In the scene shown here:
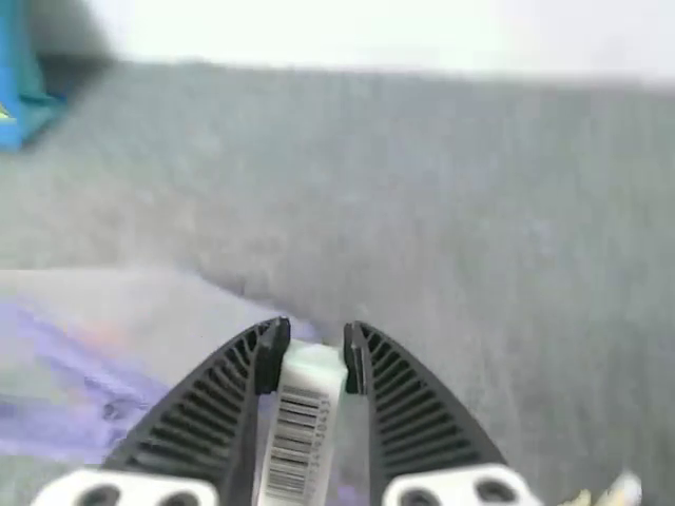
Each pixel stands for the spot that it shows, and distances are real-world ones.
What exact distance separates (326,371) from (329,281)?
0.807ft

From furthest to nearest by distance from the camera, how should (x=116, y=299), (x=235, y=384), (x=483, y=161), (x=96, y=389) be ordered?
(x=483, y=161) > (x=116, y=299) > (x=96, y=389) > (x=235, y=384)

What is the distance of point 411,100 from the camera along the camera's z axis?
0.474 metres

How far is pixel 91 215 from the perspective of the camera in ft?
1.423

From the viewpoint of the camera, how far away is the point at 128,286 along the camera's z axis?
0.381 m

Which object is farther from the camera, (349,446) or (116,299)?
(116,299)

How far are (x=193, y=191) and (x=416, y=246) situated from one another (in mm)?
212

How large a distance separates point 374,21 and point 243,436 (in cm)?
42.1

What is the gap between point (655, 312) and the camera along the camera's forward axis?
12.51 inches

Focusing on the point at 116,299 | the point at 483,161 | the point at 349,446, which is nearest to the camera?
the point at 349,446

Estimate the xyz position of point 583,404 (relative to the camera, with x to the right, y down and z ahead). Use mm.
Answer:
(143, 91, 289)

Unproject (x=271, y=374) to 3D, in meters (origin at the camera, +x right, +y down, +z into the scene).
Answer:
(-0.019, 0.030, 0.116)

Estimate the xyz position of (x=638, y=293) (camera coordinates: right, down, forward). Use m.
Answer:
(0.199, 0.027, 0.328)

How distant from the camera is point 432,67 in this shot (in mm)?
459

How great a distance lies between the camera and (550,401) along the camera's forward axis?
29.3cm

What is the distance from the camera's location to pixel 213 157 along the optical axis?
46.3cm

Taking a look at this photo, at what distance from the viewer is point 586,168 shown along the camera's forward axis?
0.398 m

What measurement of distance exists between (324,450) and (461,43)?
40.1 centimetres

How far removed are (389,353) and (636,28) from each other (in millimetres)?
409

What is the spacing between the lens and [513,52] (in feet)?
1.396

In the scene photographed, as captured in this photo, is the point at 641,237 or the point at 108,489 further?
the point at 641,237

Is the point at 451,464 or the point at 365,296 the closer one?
the point at 451,464

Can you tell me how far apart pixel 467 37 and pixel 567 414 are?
12.50 inches
